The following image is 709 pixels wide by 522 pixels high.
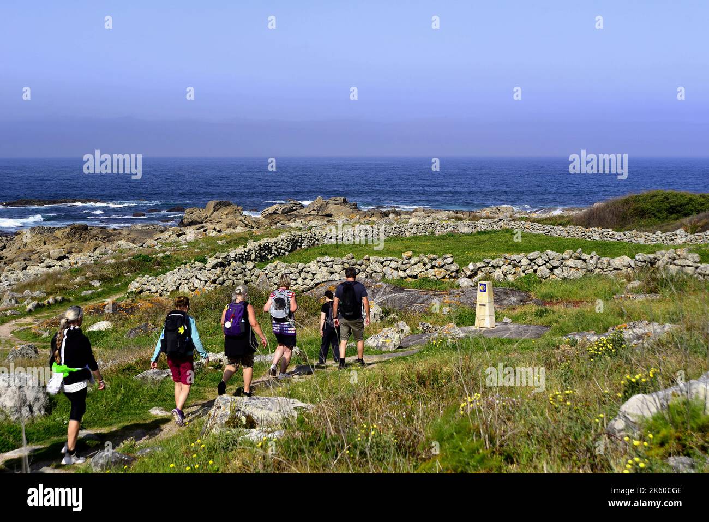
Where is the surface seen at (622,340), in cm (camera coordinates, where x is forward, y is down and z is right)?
(857, 131, 445)

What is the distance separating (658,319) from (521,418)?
746 cm

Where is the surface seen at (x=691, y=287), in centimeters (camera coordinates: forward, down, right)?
(1482, 75, 968)

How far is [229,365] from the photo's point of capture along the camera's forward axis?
9336mm

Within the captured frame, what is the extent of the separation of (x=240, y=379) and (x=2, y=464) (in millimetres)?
4777

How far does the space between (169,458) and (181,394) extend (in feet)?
6.58

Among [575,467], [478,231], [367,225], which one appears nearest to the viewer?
[575,467]

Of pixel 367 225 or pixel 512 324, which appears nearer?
pixel 512 324

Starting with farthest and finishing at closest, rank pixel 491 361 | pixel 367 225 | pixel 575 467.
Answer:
pixel 367 225 → pixel 491 361 → pixel 575 467

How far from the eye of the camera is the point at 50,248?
42.1 meters

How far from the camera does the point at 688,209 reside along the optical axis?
42125 millimetres

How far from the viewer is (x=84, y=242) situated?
149 ft

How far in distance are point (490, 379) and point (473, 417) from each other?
158 centimetres

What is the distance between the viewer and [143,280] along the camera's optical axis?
22.8 meters

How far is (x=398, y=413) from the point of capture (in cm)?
671

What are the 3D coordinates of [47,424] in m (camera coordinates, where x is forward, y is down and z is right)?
(8.34, 2.63, -4.95)

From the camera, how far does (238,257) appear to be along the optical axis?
2527 centimetres

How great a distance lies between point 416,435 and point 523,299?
38.7 feet

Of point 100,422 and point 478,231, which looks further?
point 478,231

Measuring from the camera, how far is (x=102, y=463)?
20.7 feet

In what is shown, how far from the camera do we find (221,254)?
83.4 feet

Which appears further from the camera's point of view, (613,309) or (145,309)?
(145,309)

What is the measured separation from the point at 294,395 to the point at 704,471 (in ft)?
18.7
